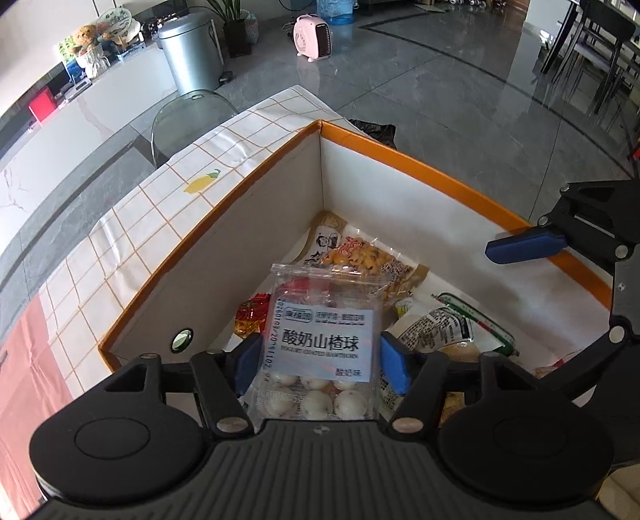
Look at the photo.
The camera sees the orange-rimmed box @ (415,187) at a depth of 0.203 m.
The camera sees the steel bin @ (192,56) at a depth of 0.984 m.
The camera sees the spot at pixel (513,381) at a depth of 0.074 m.
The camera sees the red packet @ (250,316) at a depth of 0.217 m.
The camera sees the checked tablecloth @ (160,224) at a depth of 0.298 m.
